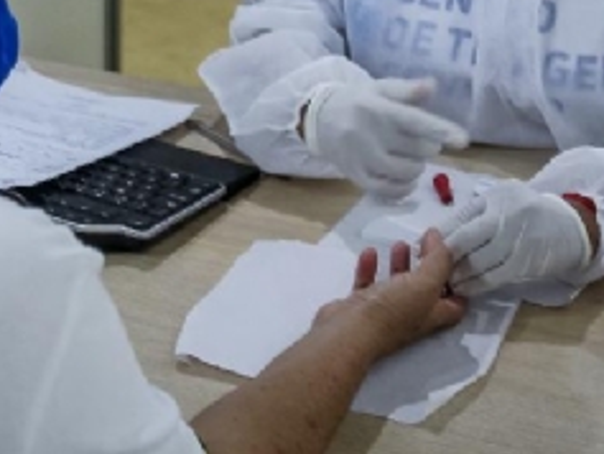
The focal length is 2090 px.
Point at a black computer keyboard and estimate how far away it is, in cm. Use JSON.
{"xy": [138, 192], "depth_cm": 185.3}
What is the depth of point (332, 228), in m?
1.838
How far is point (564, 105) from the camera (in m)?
2.048
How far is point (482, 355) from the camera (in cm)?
164.1
